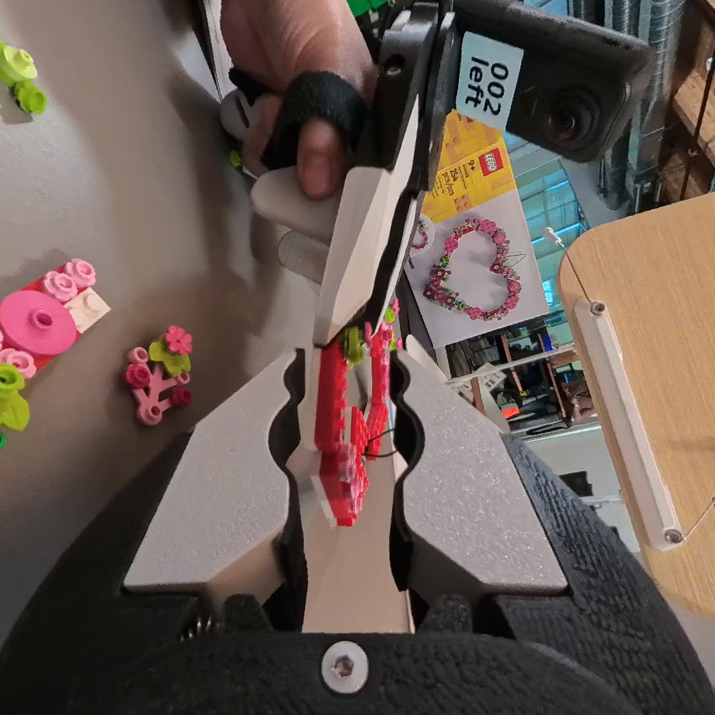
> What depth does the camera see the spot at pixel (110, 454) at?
around 0.108 metres
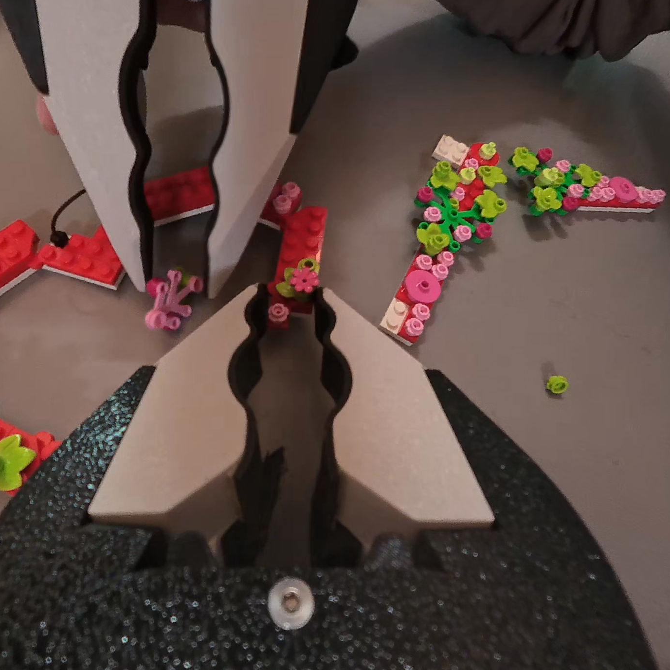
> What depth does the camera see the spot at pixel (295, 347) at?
around 0.160 metres
